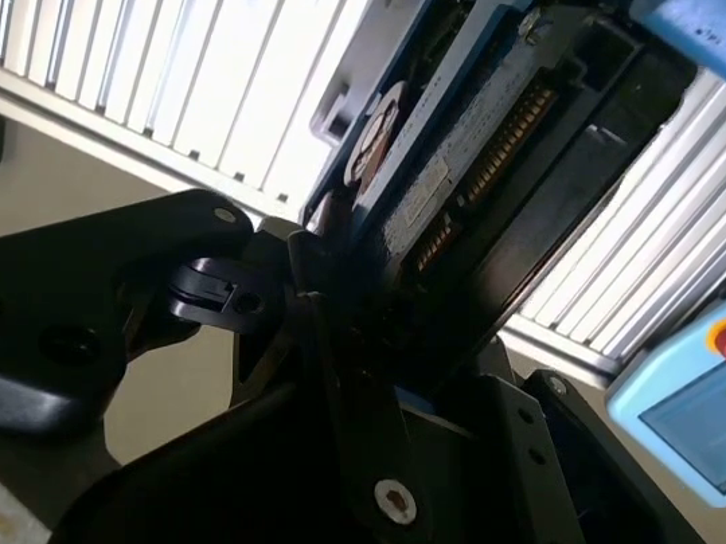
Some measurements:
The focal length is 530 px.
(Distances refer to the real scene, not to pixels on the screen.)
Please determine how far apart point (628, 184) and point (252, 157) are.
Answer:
As the crow flies, point (628, 184) to point (252, 157) is 0.31 m.
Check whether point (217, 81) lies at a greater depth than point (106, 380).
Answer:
yes
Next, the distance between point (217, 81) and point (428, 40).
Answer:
Point (217, 81) and point (428, 40) are 0.29 m apart.
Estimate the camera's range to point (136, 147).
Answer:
As far as I can tell, point (136, 147) is 0.44 m from the camera.
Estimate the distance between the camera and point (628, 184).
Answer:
The scene depth at point (628, 184) is 0.44 m.
